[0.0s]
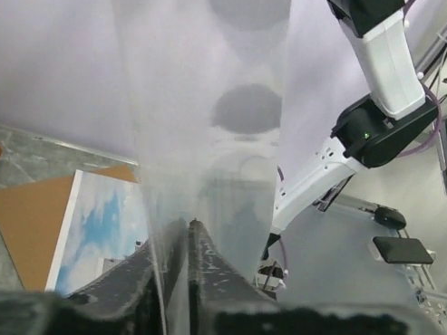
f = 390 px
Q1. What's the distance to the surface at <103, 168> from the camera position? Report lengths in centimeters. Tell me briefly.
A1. Looks like 87.3 centimetres.

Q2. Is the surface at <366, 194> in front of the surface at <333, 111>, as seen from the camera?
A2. no

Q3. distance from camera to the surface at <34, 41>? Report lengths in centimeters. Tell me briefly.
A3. The depth is 78.5 centimetres.

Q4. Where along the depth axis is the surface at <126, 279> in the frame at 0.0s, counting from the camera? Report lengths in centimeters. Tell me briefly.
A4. Looks like 8.5 centimetres.

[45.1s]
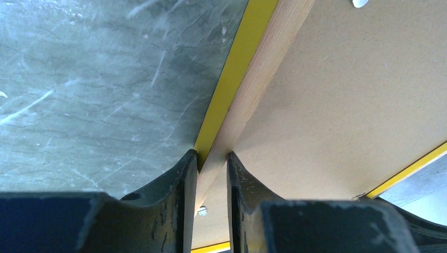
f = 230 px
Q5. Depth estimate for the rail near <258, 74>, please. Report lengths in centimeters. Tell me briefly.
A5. Around 10.6 centimetres.

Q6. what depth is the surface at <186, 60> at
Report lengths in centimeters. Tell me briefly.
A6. Roughly 10.7 centimetres.

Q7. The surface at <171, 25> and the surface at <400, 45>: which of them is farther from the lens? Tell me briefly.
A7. Looks like the surface at <400, 45>.

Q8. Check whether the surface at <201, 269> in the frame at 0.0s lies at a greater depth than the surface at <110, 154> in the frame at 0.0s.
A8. no

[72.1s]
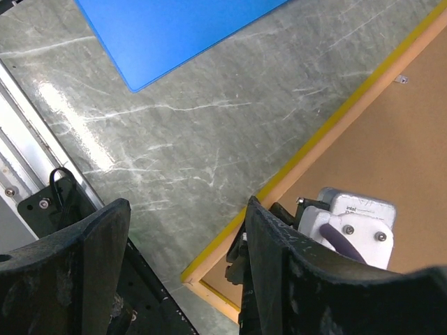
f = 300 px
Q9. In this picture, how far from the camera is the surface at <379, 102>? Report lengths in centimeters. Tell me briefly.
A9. About 36.4 centimetres.

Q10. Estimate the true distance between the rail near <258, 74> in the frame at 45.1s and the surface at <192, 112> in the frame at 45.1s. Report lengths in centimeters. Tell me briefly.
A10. Roughly 4.7 centimetres.

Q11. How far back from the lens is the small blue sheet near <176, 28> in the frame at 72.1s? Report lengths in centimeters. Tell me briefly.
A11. I'd say 30.3 centimetres.

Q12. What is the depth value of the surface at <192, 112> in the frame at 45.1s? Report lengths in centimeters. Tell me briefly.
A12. Estimated at 13.3 centimetres.

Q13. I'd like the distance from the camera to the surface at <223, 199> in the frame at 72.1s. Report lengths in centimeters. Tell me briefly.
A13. I'd say 36.1 centimetres.

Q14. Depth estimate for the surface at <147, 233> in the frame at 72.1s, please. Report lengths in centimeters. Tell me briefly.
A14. About 35.6 centimetres from the camera.

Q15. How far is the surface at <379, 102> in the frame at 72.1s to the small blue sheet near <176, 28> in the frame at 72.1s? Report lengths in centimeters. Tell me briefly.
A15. Best guess: 24.5 centimetres.

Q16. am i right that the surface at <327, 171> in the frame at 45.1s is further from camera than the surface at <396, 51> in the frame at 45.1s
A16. yes

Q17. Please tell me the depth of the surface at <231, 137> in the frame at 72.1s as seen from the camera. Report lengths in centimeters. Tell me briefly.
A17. About 34.5 centimetres from the camera.

